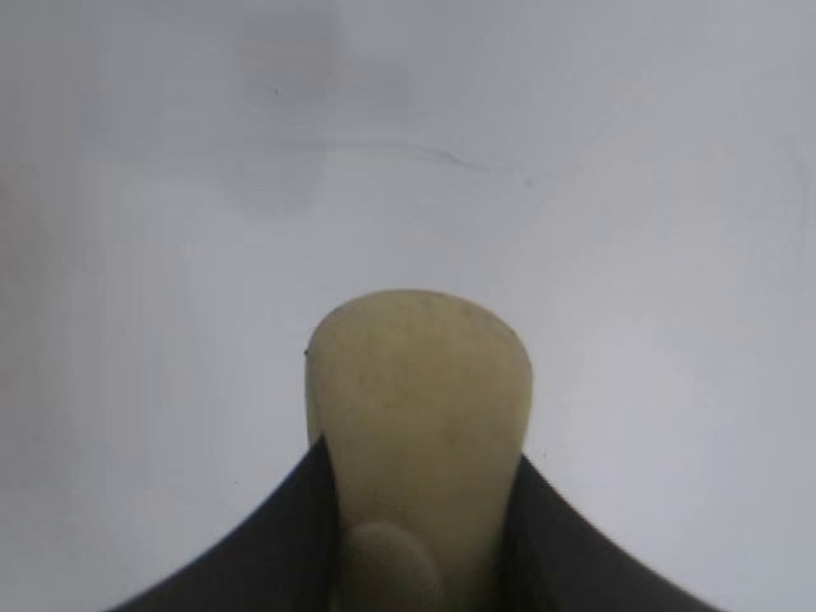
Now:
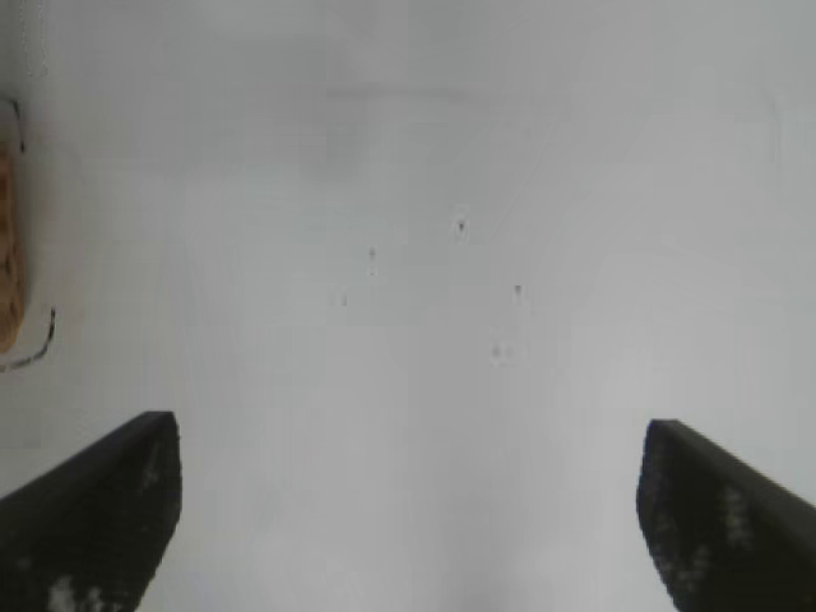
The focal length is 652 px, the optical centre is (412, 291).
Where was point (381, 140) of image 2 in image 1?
[365, 214]
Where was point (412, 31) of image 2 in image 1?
[409, 94]
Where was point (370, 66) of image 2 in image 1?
[357, 130]
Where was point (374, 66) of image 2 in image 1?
[362, 131]
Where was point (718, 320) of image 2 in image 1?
[725, 441]
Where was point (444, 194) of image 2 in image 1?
[432, 280]
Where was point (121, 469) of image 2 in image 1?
on the gripper
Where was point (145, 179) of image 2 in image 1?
[87, 236]
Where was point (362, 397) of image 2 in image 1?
hidden
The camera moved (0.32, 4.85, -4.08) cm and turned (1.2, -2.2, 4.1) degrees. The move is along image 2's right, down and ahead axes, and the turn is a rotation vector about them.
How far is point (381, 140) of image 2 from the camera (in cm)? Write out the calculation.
Same point in image 1: (365, 214)
Lens distortion: small
Without the rotation = (365, 214) rotated by (-1.2, 2.2, -4.1) degrees = (385, 231)
Parallax in y = 231 - 140 = 91 px
Pixels from centre = 231 - 291 = -60 px
Depth = (focal length * move down - pixels from centre * move ahead) / parallax = (652 * 4.85 - (-60) * (-4.08)) / 91 = (3162.2 - 244.8) / 91 = 2917.4 / 91 = 32.1 cm
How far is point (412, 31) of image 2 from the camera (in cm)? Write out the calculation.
Same point in image 1: (409, 94)
Lens distortion: small
Without the rotation = (409, 94) rotated by (-1.2, 2.2, -4.1) degrees = (420, 109)
Parallax in y = 109 - 31 = 78 px
Pixels from centre = 109 - 291 = -182 px
Depth = (focal length * move down - pixels from centre * move ahead) / parallax = (652 * 4.85 - (-182) * (-4.08)) / 78 = (3162.2 - 742.56) / 78 = 2419.64 / 78 = 31.0 cm
